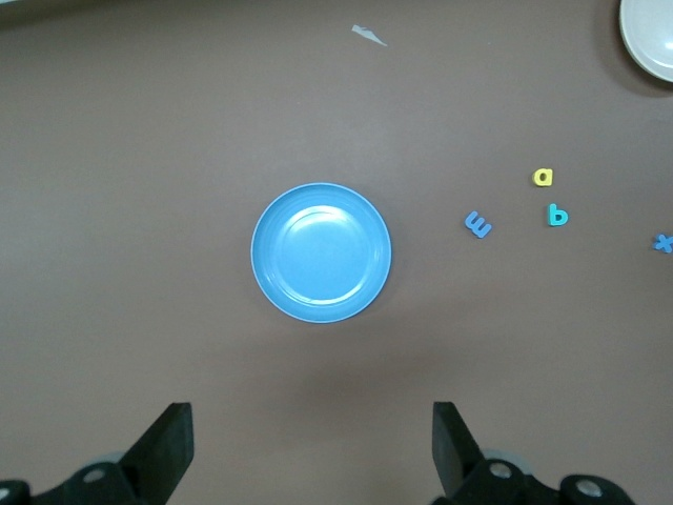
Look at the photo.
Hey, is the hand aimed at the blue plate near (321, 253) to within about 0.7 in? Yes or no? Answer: No
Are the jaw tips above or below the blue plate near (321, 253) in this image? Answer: Below
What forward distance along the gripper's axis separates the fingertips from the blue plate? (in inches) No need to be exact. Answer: Around 17 in
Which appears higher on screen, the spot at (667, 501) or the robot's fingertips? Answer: The robot's fingertips
